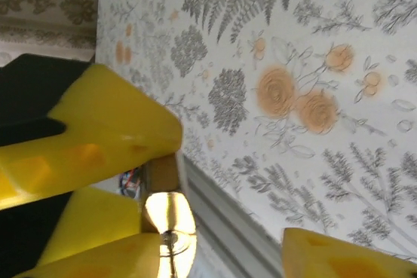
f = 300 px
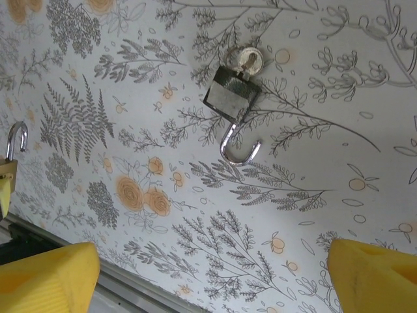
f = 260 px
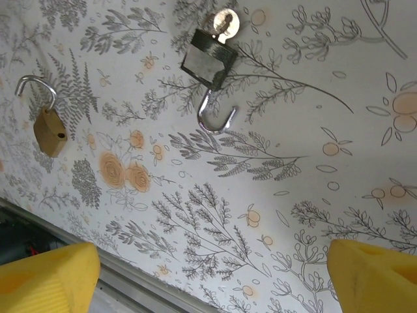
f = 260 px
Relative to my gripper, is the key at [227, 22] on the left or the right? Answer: right
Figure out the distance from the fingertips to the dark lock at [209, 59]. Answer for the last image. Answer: approximately 0.120 meters
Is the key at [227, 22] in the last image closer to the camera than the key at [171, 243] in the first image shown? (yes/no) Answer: no
